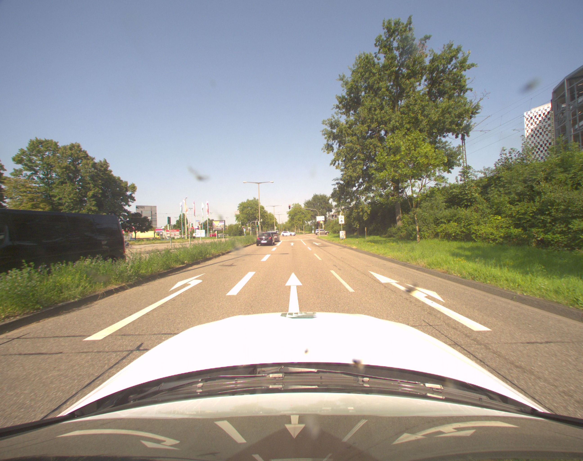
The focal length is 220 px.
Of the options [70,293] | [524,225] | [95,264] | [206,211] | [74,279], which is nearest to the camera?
[70,293]

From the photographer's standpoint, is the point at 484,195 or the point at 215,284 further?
the point at 484,195

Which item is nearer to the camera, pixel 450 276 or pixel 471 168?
pixel 450 276

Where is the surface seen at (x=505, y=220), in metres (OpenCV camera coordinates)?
(11.38, -0.49, 11.84)

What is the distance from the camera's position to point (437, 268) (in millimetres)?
7270

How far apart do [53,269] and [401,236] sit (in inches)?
925

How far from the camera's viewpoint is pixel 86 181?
46.3 m

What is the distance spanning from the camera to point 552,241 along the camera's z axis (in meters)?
8.56

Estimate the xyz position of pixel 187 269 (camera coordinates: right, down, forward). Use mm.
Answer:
(-4606, 1666, 9251)

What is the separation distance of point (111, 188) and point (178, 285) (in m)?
62.8

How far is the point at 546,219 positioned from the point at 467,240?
3.00m

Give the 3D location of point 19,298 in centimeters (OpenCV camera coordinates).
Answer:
(-468, 116, 371)

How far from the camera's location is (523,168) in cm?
1398

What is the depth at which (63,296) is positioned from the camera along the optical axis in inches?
178

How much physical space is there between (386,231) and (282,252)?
18.2 metres

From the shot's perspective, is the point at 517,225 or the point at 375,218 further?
the point at 375,218

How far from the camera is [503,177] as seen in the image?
15494 mm

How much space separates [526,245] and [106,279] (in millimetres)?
16228

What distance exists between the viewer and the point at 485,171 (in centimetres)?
1785

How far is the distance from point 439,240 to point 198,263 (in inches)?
649

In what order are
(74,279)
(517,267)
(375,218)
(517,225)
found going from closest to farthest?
(74,279)
(517,267)
(517,225)
(375,218)

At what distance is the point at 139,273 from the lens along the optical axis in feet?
21.7

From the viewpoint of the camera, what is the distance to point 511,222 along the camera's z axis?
11.4m
